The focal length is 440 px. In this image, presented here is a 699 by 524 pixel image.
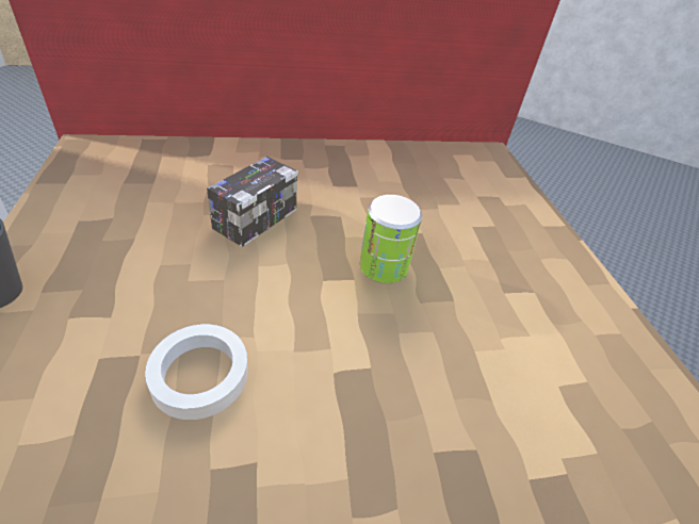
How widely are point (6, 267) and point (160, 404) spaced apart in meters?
0.261

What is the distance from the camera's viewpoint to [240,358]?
50.4 cm

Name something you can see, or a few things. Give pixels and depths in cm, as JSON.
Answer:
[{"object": "can", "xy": [389, 238], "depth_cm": 58.2}, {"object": "box", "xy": [253, 200], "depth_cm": 63.7}]

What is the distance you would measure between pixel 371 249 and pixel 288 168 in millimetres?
202

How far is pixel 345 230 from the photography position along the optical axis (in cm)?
72.4

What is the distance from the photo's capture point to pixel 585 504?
1.490 feet

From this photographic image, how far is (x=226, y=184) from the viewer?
64.9cm

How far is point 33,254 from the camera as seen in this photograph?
0.617m

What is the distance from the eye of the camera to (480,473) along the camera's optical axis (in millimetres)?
465

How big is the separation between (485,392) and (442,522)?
15.6 centimetres

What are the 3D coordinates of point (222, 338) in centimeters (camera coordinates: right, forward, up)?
(-14.8, 52.1, -8.8)

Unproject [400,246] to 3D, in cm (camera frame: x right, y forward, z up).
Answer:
(6.7, 59.3, 2.2)

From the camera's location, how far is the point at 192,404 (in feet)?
1.509

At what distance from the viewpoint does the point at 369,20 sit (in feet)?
2.576

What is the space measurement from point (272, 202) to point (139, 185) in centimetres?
25.6
